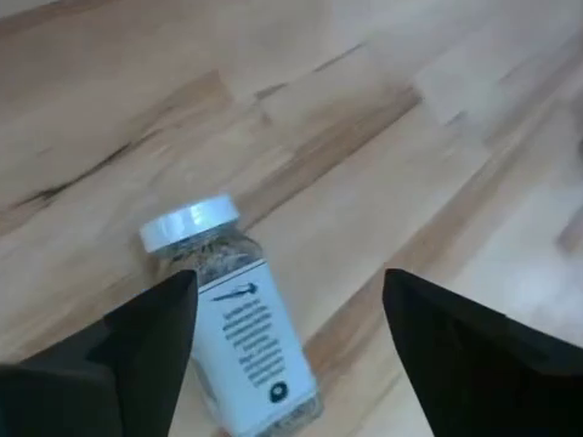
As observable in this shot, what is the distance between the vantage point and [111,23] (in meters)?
0.195

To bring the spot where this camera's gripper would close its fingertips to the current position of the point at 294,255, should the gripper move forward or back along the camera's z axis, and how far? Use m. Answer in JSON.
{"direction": "forward", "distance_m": 0.114}

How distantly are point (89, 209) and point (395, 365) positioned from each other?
196 millimetres

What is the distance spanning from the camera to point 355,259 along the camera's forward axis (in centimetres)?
24.3

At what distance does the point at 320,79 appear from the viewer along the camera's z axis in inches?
9.92

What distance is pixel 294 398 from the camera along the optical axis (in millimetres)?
165

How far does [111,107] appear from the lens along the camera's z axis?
18.9 cm

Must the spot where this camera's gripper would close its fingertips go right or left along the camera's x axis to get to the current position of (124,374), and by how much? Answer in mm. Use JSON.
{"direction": "left", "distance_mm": 28}

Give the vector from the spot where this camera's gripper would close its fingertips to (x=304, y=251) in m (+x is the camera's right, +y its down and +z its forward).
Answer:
(0.006, -0.001, 0.117)

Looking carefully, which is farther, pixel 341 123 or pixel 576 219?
pixel 576 219

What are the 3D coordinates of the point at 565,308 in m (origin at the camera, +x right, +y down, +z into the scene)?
(0.220, 0.073, 0.332)

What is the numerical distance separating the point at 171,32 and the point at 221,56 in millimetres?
30

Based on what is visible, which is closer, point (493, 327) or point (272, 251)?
point (493, 327)

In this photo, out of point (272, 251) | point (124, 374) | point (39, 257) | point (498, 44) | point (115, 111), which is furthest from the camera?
point (498, 44)

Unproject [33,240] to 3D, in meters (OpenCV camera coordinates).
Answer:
(-0.114, 0.010, 0.164)

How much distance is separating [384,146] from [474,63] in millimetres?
128

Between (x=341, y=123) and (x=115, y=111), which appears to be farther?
(x=341, y=123)

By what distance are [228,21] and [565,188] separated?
0.316 metres

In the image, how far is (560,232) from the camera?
1.133 ft

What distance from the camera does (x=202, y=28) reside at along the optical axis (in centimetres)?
21.8

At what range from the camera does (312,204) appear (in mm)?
235

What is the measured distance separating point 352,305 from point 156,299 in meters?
0.171

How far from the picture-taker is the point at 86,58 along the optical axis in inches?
7.34

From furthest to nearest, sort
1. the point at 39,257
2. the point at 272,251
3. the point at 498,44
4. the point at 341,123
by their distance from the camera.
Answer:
the point at 498,44 → the point at 341,123 → the point at 272,251 → the point at 39,257

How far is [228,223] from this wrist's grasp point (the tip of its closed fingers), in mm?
65

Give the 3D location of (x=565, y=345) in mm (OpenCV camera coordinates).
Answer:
(46, 21, 69)
